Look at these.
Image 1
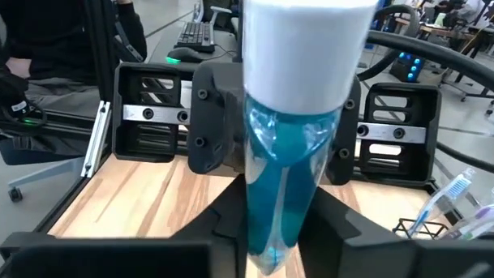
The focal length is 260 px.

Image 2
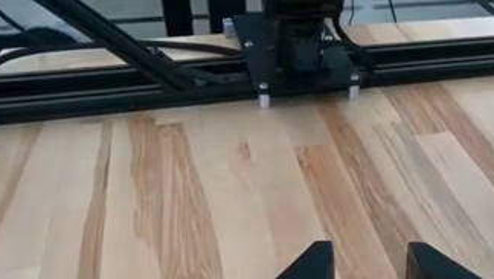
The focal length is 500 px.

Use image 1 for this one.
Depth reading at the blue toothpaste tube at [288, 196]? Approx. 6.9 centimeters
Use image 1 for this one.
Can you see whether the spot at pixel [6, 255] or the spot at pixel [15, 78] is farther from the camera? The spot at pixel [15, 78]
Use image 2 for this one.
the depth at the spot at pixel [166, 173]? Approx. 48.2 centimeters
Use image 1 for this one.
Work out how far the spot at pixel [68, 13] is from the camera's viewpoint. Approx. 103.7 centimeters
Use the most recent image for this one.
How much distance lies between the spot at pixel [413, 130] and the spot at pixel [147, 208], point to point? Approx. 28.6 centimeters
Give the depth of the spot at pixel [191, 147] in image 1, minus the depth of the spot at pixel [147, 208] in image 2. -30.7 centimeters
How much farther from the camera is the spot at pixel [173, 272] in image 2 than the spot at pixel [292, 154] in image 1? 32.2 centimeters
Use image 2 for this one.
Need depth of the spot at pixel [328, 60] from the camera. Approx. 59.4 centimeters
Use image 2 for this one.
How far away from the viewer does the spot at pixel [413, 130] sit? Approx. 52.2 centimeters
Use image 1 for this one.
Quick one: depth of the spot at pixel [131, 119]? Approx. 15.3 centimeters
